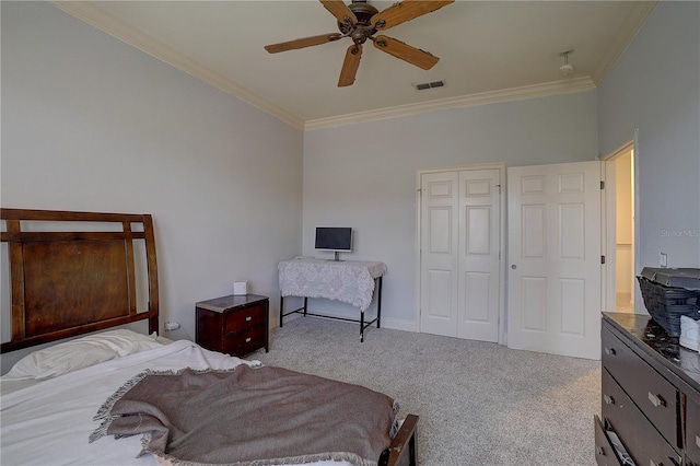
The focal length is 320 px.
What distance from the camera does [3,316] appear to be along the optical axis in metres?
1.88

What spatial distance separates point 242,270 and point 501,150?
10.9 ft

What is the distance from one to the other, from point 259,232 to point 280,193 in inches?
26.7

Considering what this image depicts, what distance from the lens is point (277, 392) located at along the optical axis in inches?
58.7

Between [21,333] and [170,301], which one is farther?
[170,301]

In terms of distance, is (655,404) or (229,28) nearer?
(655,404)

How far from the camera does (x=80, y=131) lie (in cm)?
227

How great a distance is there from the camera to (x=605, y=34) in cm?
256

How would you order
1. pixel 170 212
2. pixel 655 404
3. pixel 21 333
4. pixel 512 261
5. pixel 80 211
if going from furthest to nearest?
pixel 512 261, pixel 170 212, pixel 80 211, pixel 21 333, pixel 655 404

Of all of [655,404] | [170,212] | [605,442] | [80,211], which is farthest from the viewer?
[170,212]

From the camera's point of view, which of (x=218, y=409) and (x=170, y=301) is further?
(x=170, y=301)

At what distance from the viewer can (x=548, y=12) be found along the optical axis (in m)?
2.33

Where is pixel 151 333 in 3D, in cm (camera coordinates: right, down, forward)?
(-157, 79, 256)

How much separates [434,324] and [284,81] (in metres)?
3.35

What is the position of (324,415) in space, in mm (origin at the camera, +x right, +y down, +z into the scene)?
(-105, 741, 1314)

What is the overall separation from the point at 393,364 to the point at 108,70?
344 cm

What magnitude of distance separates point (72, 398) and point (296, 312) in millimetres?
3236

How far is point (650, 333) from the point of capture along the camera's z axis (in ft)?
4.49

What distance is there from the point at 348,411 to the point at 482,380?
1954 millimetres

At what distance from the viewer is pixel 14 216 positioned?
1.88 meters

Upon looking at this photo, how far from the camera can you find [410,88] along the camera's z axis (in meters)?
3.62

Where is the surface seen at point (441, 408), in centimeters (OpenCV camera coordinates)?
(67, 128, 236)

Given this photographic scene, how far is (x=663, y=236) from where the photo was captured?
79.1 inches
